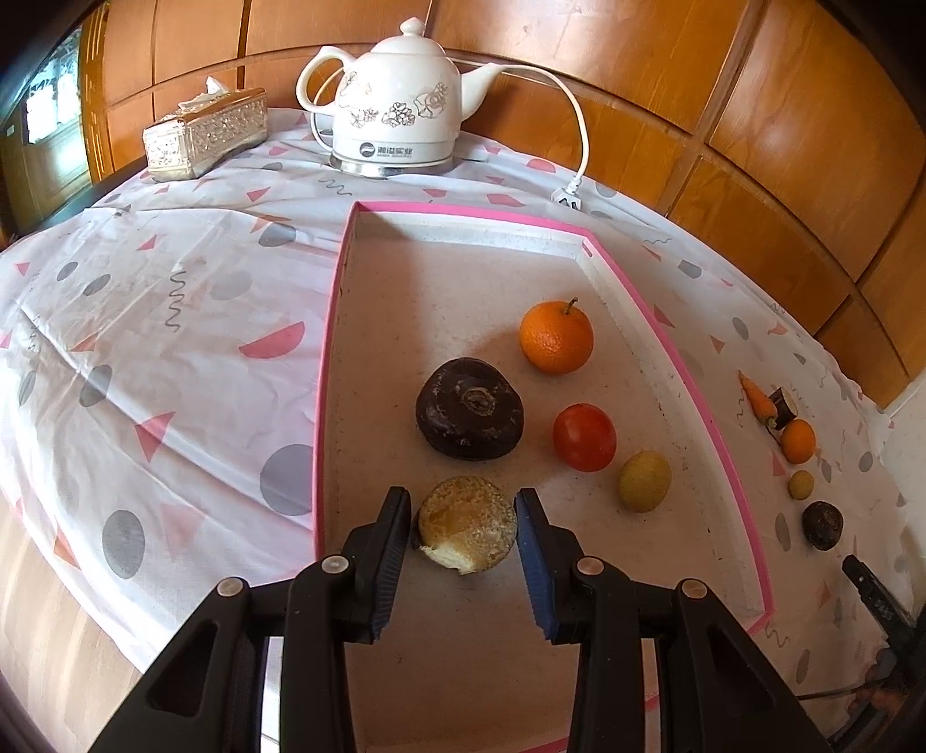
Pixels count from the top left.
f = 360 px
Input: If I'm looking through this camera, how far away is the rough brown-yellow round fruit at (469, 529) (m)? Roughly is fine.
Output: about 0.11m
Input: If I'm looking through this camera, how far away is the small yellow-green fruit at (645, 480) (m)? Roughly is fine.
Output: about 0.14m
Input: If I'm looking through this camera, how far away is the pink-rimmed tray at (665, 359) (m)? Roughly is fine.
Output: about 0.19m
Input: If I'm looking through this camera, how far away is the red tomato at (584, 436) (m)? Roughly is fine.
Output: about 0.14m
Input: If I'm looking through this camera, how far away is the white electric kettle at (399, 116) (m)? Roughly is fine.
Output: about 0.27m
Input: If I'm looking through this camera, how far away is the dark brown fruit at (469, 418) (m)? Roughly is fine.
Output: about 0.14m
